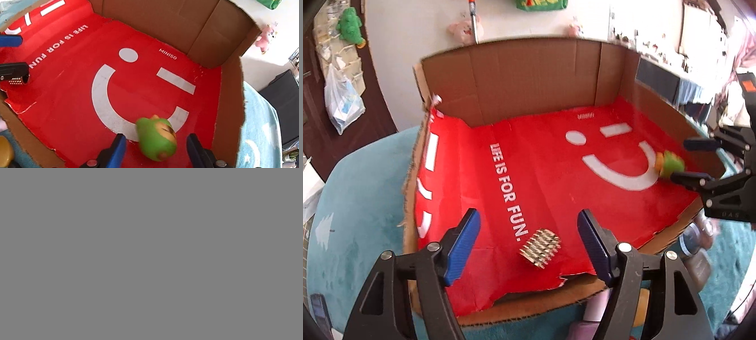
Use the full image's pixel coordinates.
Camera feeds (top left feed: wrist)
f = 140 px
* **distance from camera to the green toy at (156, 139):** 119 millimetres
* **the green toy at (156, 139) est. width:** 36 millimetres
